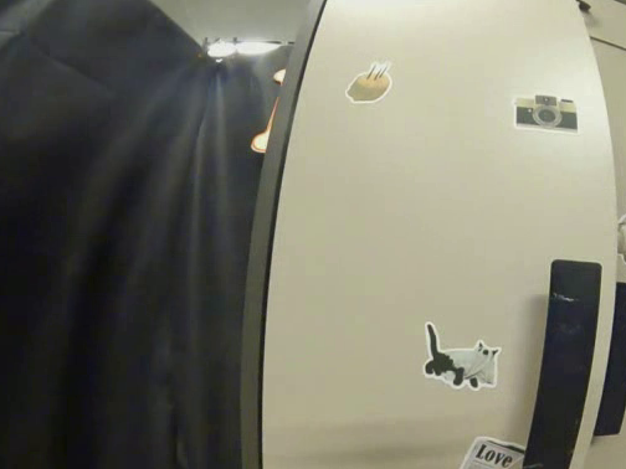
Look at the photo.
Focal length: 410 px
depth of the spot at pixel (50, 221)
Answer in millimeters. Reply in plain English.
The spot at pixel (50, 221) is at a depth of 492 millimetres.
Looking at this photo, what's the depth of the spot at pixel (87, 122)? Answer in millimeters. Reply in plain English.
From the lens, the spot at pixel (87, 122) is about 544 millimetres away.
Depth reading at the spot at pixel (67, 455)? Answer in millimeters. Reply in plain English.
Measured from the camera, the spot at pixel (67, 455) is 422 millimetres away.
Where along the depth axis is the spot at pixel (75, 225), counting from the camera? Answer in millimeters. Reply in plain English.
Measured from the camera, the spot at pixel (75, 225) is 515 millimetres away.
Estimate how far from the lens the spot at pixel (66, 417) is. Answer in millimeters. Reply in plain English.
From where the picture was taken, the spot at pixel (66, 417) is about 438 millimetres away.
Is the spot at pixel (128, 465) farther from the camera than the spot at pixel (213, 96)? Write 1 for yes and 0 for no.
0
